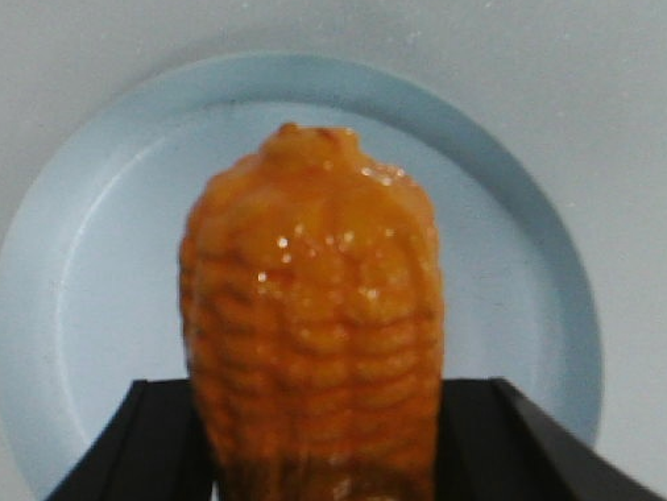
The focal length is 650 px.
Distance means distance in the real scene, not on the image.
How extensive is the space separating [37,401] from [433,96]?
0.16 metres

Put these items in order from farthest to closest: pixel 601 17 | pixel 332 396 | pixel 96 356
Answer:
pixel 96 356 → pixel 601 17 → pixel 332 396

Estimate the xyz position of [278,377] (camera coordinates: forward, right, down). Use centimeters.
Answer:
(8.9, -0.8, 1.8)

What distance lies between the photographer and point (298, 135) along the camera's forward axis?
0.308 feet

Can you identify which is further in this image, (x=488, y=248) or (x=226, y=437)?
(x=488, y=248)

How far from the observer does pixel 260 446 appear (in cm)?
9.3

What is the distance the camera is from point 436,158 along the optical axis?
0.649 ft

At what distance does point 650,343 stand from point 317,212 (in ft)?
0.49

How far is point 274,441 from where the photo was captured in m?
0.09

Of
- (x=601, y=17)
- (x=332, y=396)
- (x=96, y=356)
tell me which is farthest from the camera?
(x=96, y=356)

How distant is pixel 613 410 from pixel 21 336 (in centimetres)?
18.8

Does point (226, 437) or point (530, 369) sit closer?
point (226, 437)

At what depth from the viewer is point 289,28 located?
200 mm

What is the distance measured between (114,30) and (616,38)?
15.2 cm

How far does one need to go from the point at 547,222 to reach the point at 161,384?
0.13 m

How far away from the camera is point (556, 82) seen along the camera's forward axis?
0.19 m

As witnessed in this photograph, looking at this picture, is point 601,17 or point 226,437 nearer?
point 226,437

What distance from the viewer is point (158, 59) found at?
0.677 feet

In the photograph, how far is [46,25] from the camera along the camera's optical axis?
0.21 metres

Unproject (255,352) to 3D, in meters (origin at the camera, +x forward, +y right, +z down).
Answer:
(0.089, -0.011, 0.014)

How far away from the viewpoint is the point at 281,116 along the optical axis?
20.1 centimetres

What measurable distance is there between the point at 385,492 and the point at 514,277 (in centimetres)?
11.7

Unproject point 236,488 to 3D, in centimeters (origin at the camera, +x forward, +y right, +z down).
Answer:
(9.8, -1.5, 3.6)
